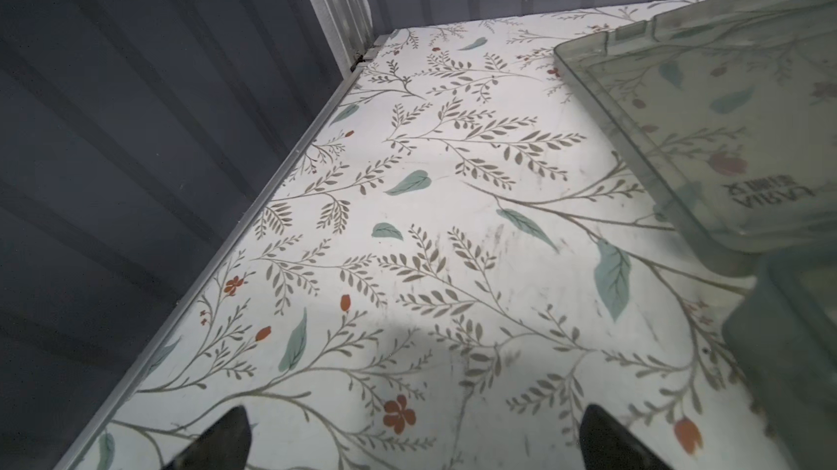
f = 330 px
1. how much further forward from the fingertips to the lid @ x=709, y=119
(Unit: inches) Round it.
5 in
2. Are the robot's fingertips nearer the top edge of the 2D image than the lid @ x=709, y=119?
no
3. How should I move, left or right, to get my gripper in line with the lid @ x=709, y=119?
right
